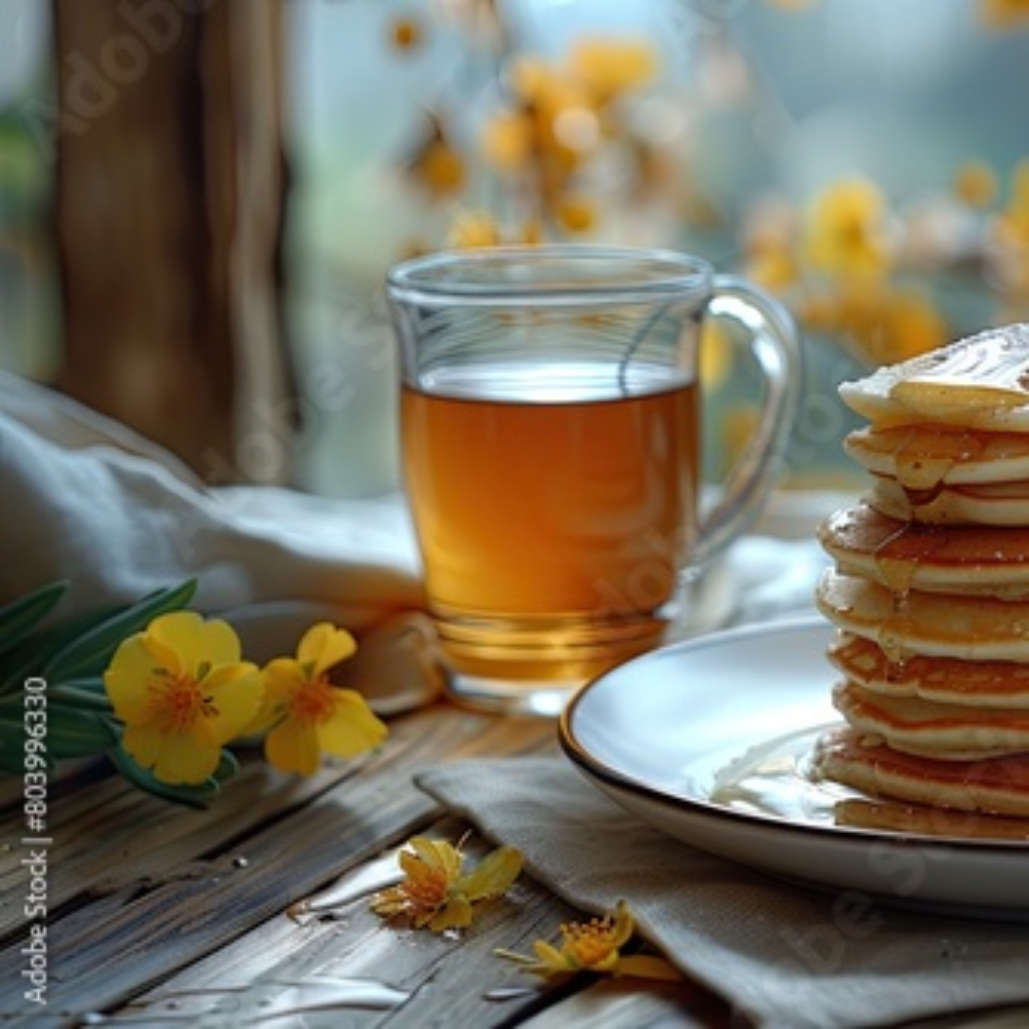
Ignore everything else; how wide is the glass mug at x=568, y=451? Answer: 97 mm.
Figure out the length of the mug handle at x=771, y=420. Answer: 77 mm.
What's the 3D distance the mug handle at x=771, y=420 to the glass mug at x=568, y=451? Answer: 76 mm.
